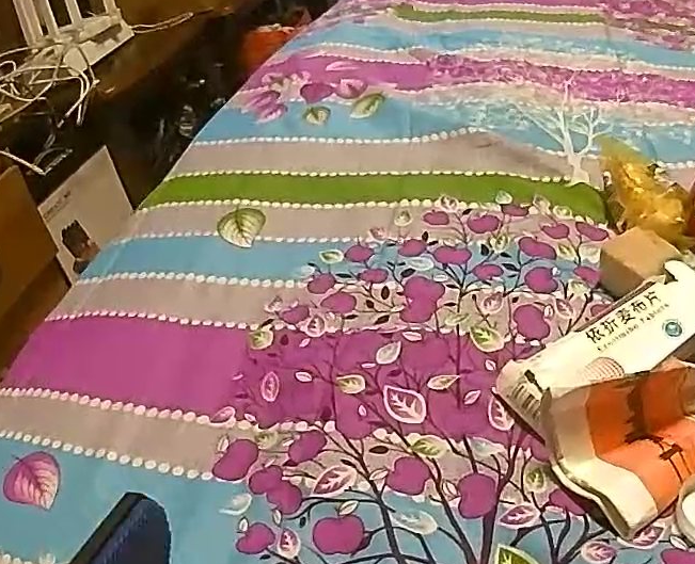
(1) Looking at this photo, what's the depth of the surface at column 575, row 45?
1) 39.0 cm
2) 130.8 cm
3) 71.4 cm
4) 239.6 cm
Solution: 3) 71.4 cm
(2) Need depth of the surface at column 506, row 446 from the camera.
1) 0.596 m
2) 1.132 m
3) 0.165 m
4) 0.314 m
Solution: 4) 0.314 m
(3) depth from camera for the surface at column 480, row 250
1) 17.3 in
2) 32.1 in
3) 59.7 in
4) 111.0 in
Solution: 1) 17.3 in
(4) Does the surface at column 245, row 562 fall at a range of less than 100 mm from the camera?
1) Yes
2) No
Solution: 2) No
